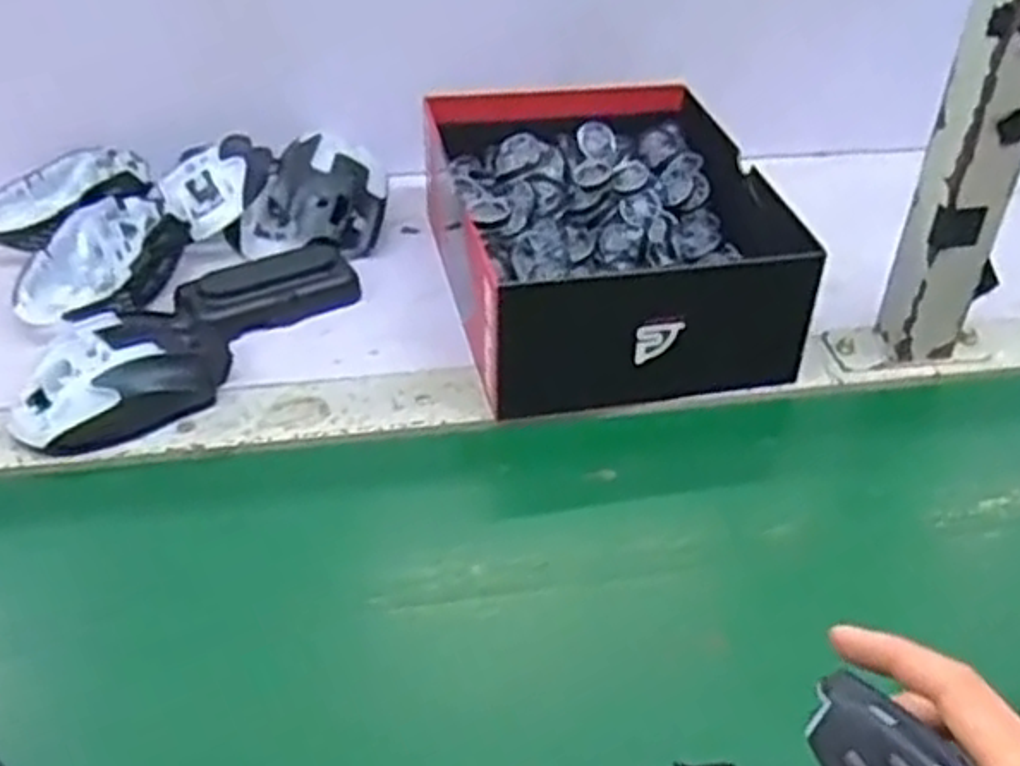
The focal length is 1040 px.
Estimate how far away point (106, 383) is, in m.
0.549
